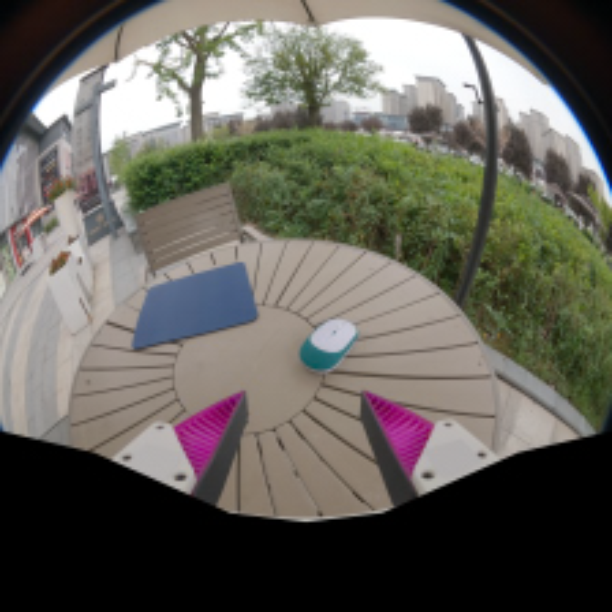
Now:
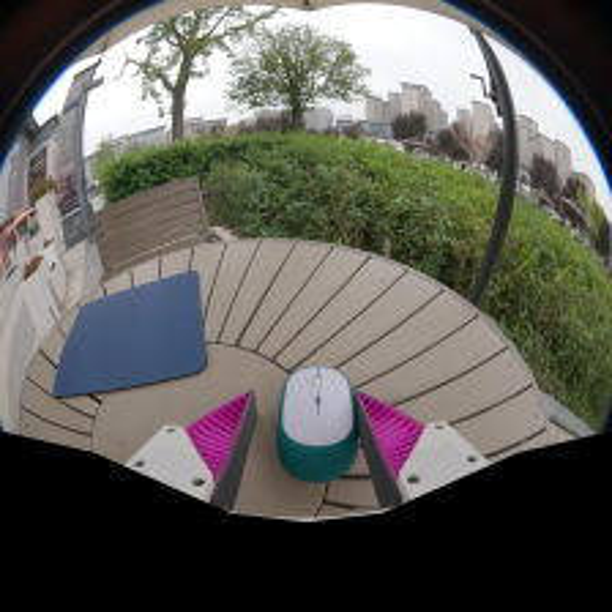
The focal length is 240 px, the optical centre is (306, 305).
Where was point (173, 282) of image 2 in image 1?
[227, 270]
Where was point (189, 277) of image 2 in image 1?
[238, 266]
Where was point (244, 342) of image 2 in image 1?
[280, 304]
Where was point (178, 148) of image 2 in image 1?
[200, 148]
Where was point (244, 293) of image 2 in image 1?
[278, 276]
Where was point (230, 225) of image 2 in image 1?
[255, 220]
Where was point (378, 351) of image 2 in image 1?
[361, 310]
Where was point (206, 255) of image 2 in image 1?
[247, 251]
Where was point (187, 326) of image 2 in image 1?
[242, 296]
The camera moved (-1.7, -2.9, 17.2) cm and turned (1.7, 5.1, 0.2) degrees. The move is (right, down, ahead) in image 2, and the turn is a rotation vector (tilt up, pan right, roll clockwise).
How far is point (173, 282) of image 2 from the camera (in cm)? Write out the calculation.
Match in image 1: (227, 270)
Lens distortion: too large to triangulate
Depth ~ 33.5 cm
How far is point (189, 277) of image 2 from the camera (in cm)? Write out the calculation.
Match in image 1: (238, 266)
Lens distortion: too large to triangulate
Depth ~ 34.5 cm
